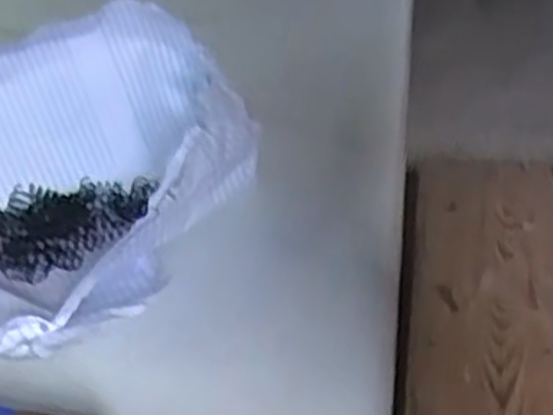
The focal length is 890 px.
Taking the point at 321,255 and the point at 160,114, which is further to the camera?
the point at 160,114

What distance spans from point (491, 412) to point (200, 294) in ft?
2.764

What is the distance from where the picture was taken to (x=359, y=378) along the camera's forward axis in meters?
0.516

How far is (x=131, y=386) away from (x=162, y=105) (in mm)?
254

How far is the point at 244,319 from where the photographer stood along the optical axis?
551mm

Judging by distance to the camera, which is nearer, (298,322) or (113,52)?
(298,322)

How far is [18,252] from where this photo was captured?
0.608 m

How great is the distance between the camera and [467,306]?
1.425m

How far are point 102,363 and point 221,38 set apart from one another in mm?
1166

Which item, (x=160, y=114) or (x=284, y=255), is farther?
(x=160, y=114)

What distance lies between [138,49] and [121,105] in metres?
0.044

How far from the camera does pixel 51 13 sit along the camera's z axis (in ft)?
4.194

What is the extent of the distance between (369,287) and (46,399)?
0.213 m

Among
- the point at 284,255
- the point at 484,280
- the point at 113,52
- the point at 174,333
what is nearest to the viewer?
the point at 174,333

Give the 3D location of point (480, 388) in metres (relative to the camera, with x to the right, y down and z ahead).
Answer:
(0.298, 0.264, 1.319)

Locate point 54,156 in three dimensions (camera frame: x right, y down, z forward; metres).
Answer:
(-0.167, -0.038, 0.662)

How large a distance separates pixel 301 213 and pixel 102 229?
142 millimetres

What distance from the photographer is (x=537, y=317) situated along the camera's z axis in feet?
4.603

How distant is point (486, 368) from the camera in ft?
4.395

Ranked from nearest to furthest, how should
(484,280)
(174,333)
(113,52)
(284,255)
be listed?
(174,333) → (284,255) → (113,52) → (484,280)

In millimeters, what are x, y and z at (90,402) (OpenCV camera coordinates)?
(-107, 112, 509)

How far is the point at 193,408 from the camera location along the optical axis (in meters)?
0.500

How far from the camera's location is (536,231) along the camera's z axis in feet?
5.199
